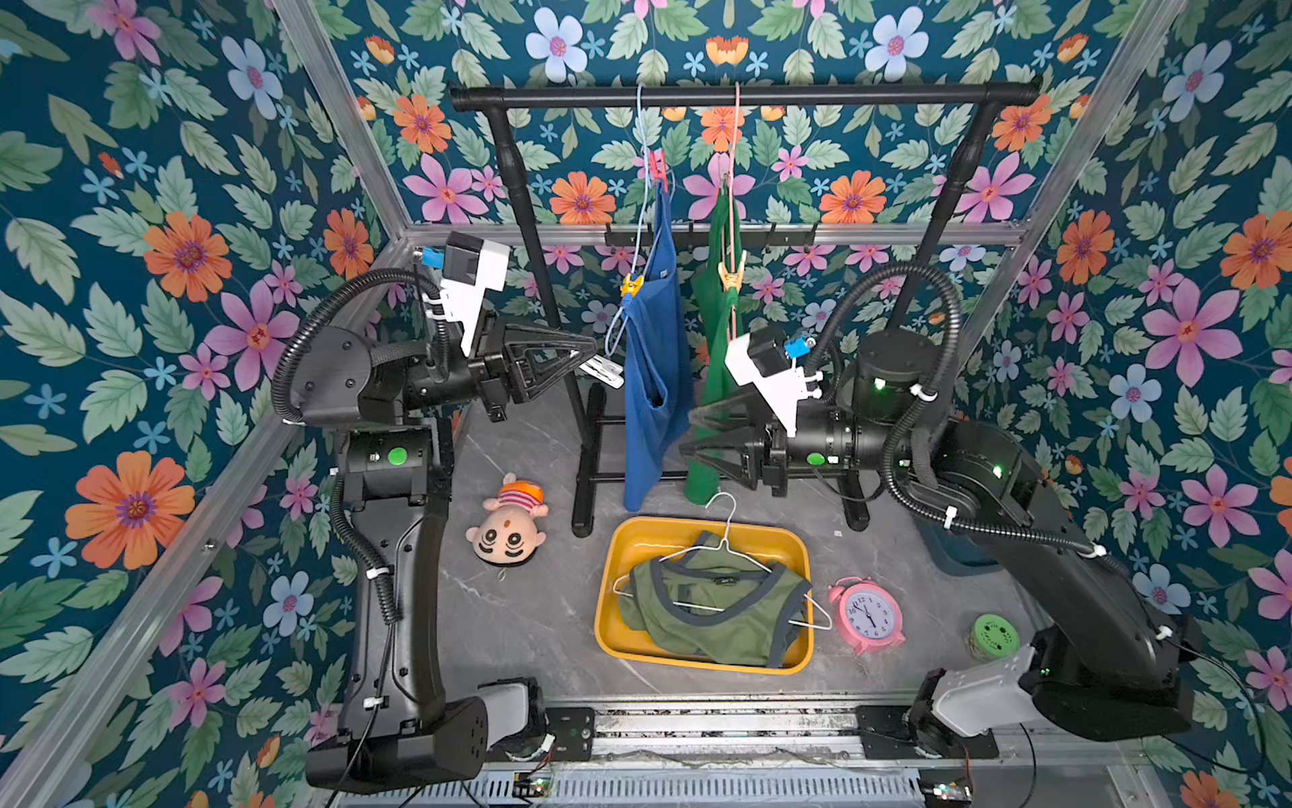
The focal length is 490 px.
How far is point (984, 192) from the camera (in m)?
0.907
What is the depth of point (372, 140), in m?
0.831
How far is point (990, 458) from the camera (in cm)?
37.8
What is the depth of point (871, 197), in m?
0.909
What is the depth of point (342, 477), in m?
0.413
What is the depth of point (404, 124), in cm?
80.8
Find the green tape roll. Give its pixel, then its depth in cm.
(999, 640), 79.5 cm
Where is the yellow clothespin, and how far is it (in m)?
(630, 285), 0.588 m
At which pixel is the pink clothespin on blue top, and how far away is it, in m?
(658, 159), 0.856 m
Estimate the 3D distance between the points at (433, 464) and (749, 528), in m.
0.591
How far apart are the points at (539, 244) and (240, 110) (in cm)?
39.8
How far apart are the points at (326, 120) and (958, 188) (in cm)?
94.2
